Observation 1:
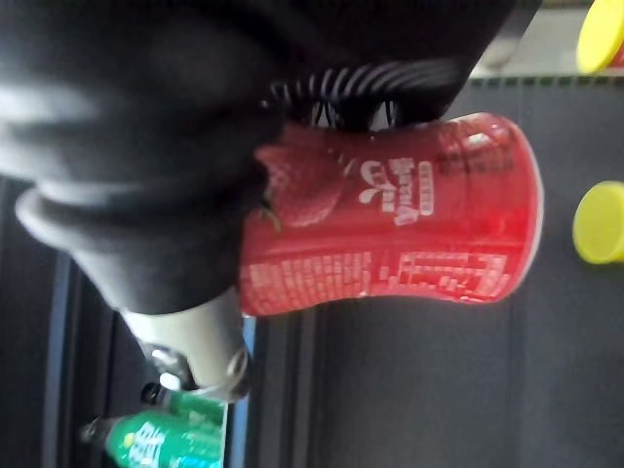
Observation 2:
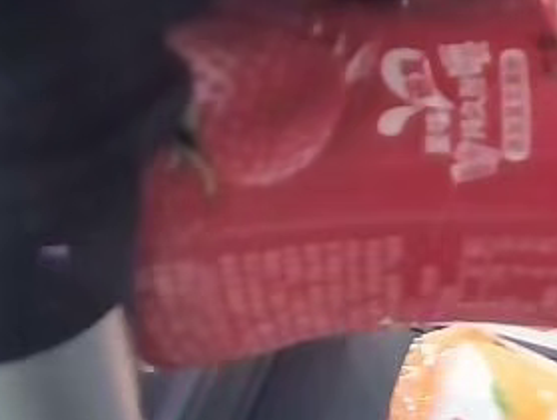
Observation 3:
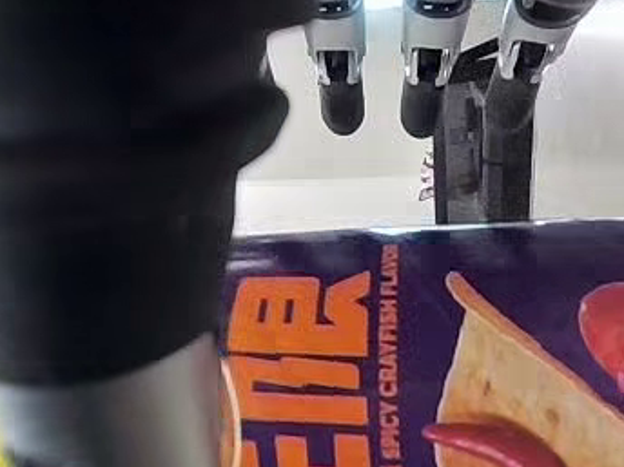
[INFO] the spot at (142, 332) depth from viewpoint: 6 cm
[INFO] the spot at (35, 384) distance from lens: 6 cm
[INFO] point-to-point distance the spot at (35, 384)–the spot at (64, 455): 1 cm
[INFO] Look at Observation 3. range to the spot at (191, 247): 6 cm
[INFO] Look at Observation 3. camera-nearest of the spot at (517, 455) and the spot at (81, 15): the spot at (81, 15)
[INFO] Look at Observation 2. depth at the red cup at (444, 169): 7 cm
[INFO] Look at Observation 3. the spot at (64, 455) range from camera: 7 cm
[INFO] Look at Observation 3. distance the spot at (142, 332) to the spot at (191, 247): 1 cm
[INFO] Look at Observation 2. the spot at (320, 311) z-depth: 8 cm
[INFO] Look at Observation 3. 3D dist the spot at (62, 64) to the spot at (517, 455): 9 cm
